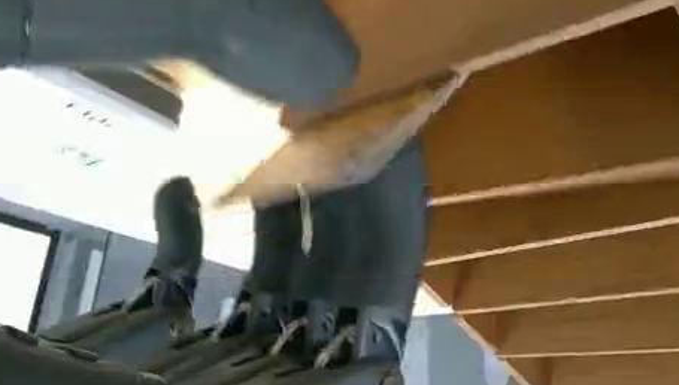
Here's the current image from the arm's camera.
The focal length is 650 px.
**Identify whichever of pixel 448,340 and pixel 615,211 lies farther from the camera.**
pixel 448,340

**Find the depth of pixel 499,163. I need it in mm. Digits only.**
148

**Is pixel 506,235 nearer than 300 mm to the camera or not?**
Yes

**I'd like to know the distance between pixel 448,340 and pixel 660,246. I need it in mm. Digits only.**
1367

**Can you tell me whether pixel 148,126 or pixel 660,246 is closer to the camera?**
pixel 660,246

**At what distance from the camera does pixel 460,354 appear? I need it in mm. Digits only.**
1488

